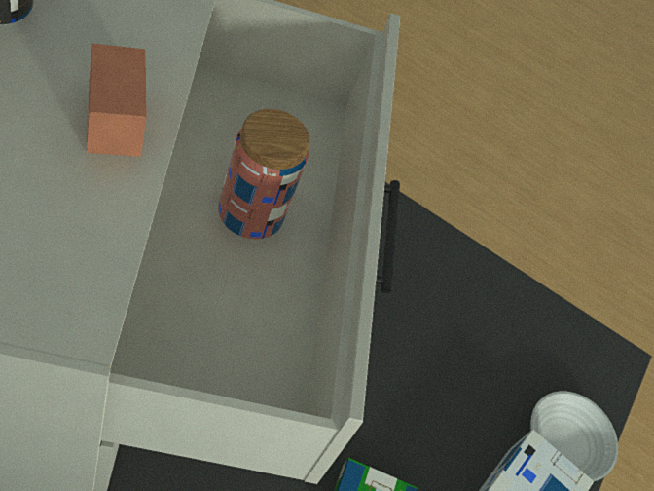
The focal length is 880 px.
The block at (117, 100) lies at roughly 73.0 cm from the camera.
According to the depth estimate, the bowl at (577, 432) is 111.2 cm from the camera.
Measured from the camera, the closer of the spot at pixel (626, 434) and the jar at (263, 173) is the jar at (263, 173).
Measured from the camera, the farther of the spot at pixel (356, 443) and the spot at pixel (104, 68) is the spot at pixel (356, 443).
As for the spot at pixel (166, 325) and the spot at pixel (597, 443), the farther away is the spot at pixel (597, 443).
